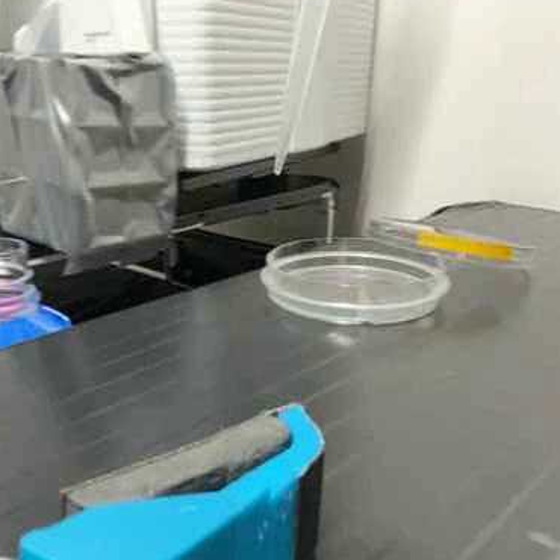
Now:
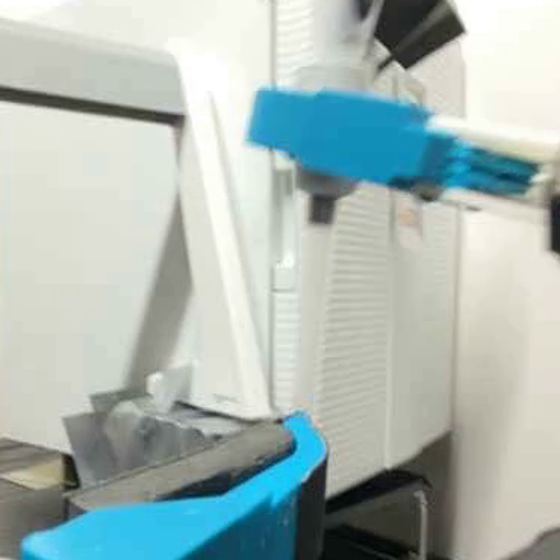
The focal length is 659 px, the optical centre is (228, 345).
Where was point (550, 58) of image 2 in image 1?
out of view
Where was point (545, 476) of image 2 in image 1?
[453, 176]
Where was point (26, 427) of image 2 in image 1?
out of view
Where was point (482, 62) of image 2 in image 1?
out of view
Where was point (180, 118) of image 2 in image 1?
out of view
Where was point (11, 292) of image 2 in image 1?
out of view
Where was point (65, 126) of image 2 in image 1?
out of view
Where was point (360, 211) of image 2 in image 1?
out of view
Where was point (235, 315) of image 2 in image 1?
out of view
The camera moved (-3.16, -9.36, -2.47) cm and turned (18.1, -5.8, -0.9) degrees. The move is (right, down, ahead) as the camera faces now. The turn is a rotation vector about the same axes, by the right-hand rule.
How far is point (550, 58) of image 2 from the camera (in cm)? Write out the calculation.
Same point in image 1: out of view, so can't triangulate
Depth by eye: about 69.0 cm
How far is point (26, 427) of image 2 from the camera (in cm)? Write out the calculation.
Same point in image 1: out of view, so can't triangulate
Depth by eye: about 72.6 cm
